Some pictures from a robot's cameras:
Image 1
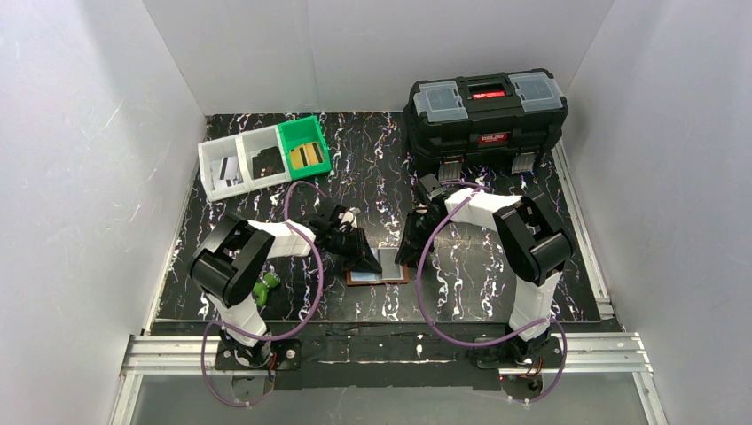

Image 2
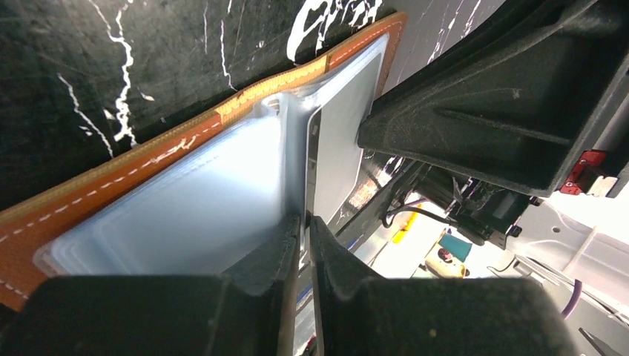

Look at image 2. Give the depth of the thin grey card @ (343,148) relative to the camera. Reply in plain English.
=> Estimated at 0.168 meters.
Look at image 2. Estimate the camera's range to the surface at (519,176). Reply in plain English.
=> I'd estimate 0.132 meters.
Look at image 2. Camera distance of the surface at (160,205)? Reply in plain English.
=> I'd estimate 0.094 meters.
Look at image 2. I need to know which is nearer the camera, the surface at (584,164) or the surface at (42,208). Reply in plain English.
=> The surface at (42,208) is closer.
